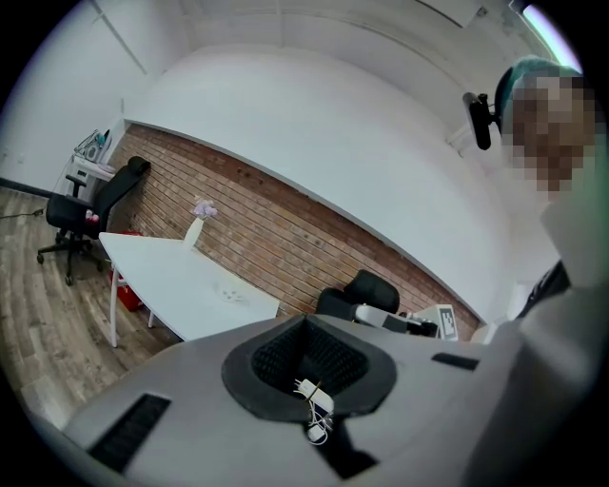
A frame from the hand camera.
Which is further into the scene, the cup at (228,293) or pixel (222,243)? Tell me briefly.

Ranking the cup at (228,293) and pixel (222,243) by depth, the farther comes out as pixel (222,243).

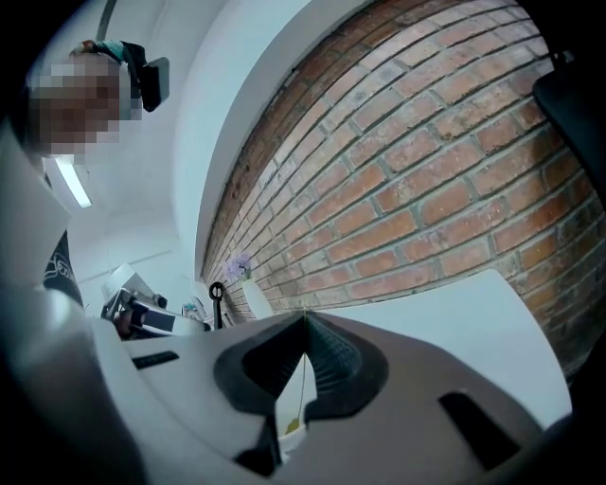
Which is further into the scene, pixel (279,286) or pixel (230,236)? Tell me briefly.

Ranking pixel (279,286) and pixel (230,236) by depth, the farther comes out as pixel (230,236).

